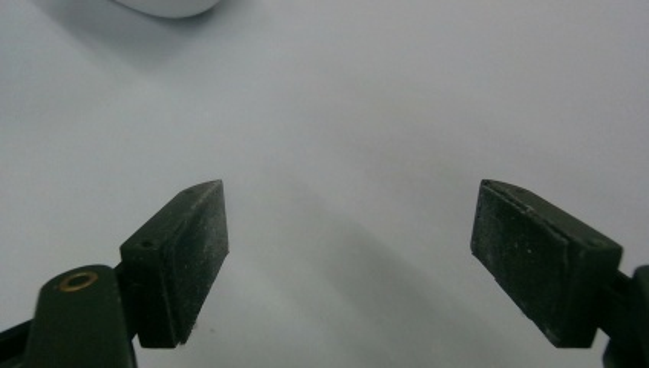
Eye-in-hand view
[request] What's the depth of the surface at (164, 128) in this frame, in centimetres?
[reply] About 16.9 centimetres
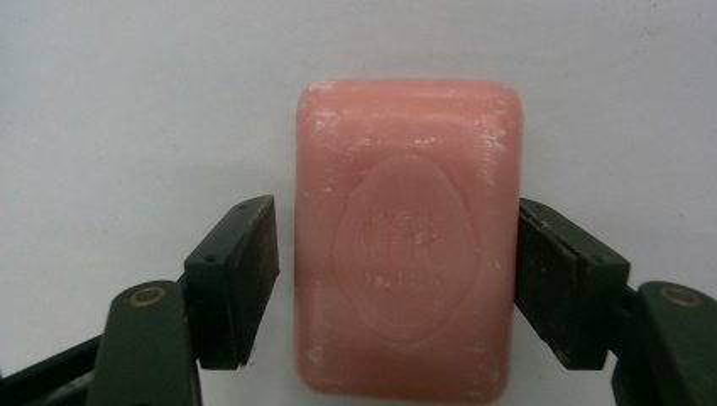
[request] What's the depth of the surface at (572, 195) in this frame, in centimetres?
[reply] About 10.2 centimetres
